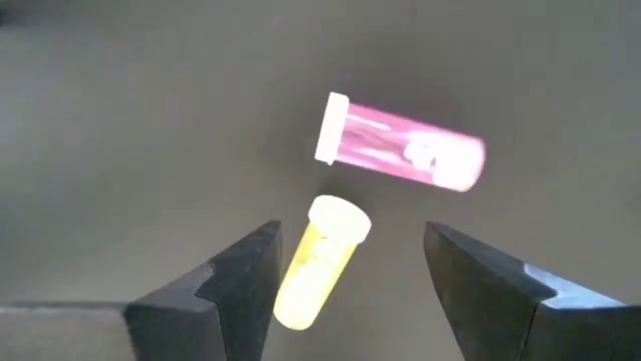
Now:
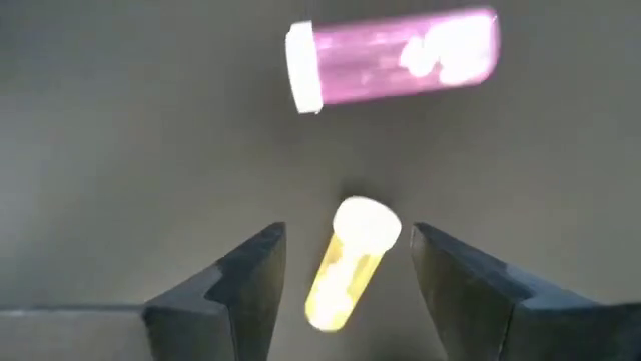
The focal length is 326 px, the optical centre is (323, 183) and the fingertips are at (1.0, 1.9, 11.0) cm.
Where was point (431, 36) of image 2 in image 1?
[433, 143]
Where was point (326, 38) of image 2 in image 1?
[356, 113]
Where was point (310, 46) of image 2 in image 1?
[342, 115]
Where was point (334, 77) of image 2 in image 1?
[351, 143]
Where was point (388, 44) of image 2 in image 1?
[399, 136]
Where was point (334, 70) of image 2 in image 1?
[353, 138]
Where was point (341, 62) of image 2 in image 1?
[360, 135]
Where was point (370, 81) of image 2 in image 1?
[378, 159]
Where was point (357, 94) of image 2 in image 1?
[364, 165]
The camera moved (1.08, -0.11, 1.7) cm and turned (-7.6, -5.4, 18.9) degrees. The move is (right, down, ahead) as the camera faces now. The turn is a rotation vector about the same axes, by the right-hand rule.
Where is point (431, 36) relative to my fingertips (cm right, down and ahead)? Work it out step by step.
Match in image 1: (433, 143)
Lens distortion: small
Corrected for the turn = (433, 143) rotated by (7.6, 5.4, -18.9) degrees = (444, 55)
Disparity in y = 55 - 36 = 19 px
Pixels from centre = 55 - 183 = -128 px
Depth = (focal length × move down - pixels from centre × move ahead) / disparity = (326 × (-0.11) - (-128) × 1.7) / 19 = (-35.86 - (-217.6)) / 19 = 181.74 / 19 = 9.6 cm
Right of the camera = (x - centre x) × depth / focal length = (431 - 323) × 9.6 / 326 = 3.2 cm
Down from the camera = (y - centre y) × depth / focal length = (36 - 183) × 9.6 / 326 = -4.3 cm
From the fingertips = (right, down, depth) - fingertips = (3.2, -4.3, 9.6) - (1.0, 1.9, 11.0) = (2.2, -6.2, -1.4) cm
If I closed now, would that point be between the fingertips? no
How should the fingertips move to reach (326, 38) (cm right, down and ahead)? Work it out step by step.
Match in image 1: (356, 113)
Lens distortion: small
Corrected for the turn = (356, 113) rotated by (7.6, 5.4, -18.9) degrees = (356, 53)
Disparity in x = 356 - 326 = 30 px
Pixels from centre = 356 - 323 = 33 px
Depth = (focal length × move right - pixels from centre × move ahead) / disparity = (326 × 1.08 - 33 × 1.7) / 30 = (352.08 - 56.1) / 30 = 295.98 / 30 = 9.9 cm
Right of the camera = (x - centre x) × depth / focal length = (326 - 323) × 9.9 / 326 = 0.1 cm
Down from the camera = (y - centre y) × depth / focal length = (38 - 183) × 9.9 / 326 = -4.4 cm
From the fingertips = (right, down, depth) - fingertips = (0.1, -4.4, 9.9) - (1.0, 1.9, 11.0) = (-0.9, -6.3, -1.1) cm
If I closed now, would that point be between the fingertips? no
